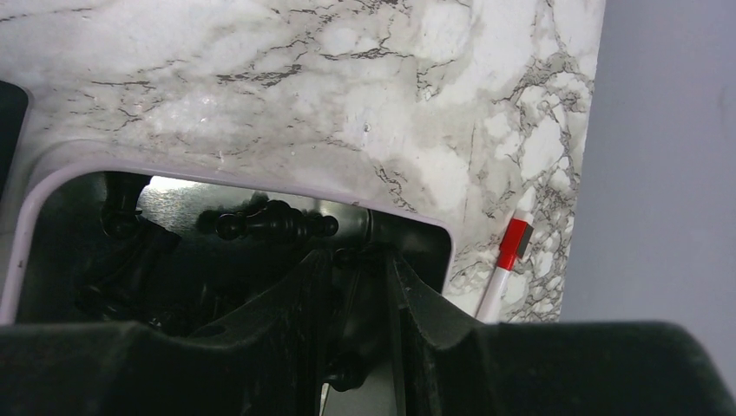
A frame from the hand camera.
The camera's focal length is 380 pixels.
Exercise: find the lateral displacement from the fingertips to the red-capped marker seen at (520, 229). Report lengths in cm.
Right: 10.3 centimetres.
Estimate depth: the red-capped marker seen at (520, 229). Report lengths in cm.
24.4 centimetres.
